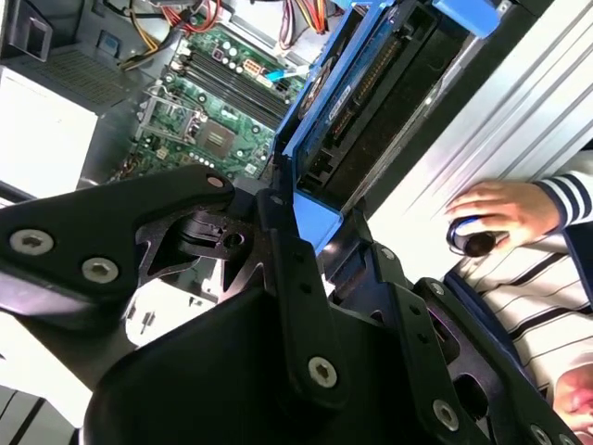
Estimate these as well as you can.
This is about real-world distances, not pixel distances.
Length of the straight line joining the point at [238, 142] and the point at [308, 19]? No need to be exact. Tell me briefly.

~18cm

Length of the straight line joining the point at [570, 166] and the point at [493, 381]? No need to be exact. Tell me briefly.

~54cm

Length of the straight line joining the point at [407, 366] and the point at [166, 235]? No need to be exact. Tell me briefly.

~7cm

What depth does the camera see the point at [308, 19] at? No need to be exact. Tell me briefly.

35cm, roughly.

